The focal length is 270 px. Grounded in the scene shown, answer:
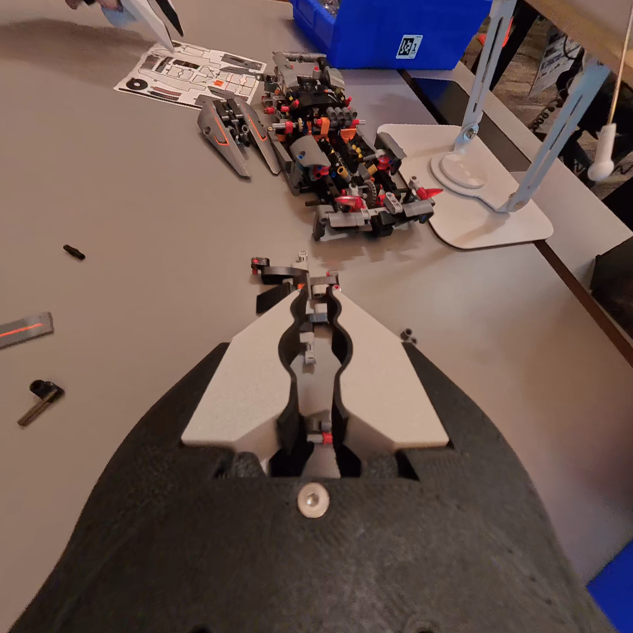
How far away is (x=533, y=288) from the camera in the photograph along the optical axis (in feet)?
0.91

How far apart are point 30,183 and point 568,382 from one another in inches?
19.65

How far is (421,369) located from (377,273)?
179 mm

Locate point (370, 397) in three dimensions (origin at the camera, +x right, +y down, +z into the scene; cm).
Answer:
(1.5, 2.3, 7.4)

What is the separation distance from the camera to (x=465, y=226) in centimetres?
30.0

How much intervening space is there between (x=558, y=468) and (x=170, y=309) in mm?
311

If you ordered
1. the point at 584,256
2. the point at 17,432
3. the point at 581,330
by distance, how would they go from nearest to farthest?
the point at 17,432
the point at 581,330
the point at 584,256

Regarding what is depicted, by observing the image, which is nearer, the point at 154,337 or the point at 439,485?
the point at 439,485

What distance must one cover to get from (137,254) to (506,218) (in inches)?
15.48

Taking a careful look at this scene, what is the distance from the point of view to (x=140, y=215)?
0.24 meters

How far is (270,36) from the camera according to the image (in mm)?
449

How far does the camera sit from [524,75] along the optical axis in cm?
281.1

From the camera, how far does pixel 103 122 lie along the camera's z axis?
0.28m

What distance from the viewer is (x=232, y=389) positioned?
0.08 m

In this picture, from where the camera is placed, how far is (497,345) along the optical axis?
0.775ft

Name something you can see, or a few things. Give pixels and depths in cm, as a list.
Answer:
- half-built lego car chassis (335,150): 28.8 cm
- sheet (192,75): 35.4 cm
- blue bin (387,31): 41.2 cm

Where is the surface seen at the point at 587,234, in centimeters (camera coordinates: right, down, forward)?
(34.3, -10.4, 33.7)

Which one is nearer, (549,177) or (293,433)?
(293,433)
